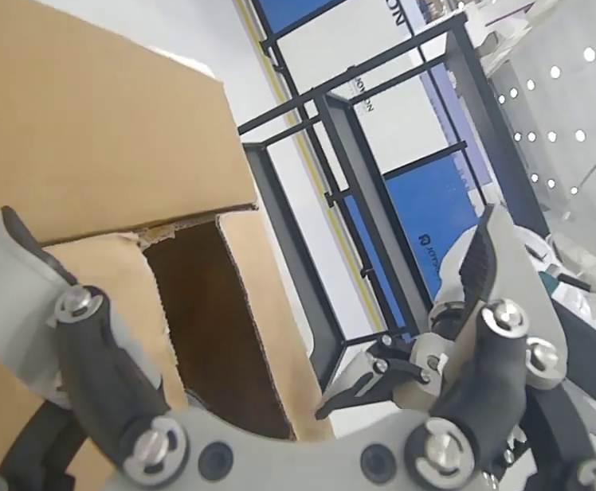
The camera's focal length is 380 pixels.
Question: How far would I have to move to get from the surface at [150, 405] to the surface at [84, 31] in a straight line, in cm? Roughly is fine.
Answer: 21 cm.

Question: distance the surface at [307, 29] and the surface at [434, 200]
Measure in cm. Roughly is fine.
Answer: 169 cm.

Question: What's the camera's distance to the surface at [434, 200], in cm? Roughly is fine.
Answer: 290 cm.

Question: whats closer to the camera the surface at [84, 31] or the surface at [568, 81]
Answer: The surface at [84, 31].

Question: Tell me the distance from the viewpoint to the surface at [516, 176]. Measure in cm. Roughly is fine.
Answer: 80 cm.

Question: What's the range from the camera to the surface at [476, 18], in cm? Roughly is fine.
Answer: 420 cm.

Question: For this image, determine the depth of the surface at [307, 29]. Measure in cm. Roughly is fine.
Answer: 285 cm.

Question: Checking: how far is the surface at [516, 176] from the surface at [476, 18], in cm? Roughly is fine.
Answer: 459 cm.

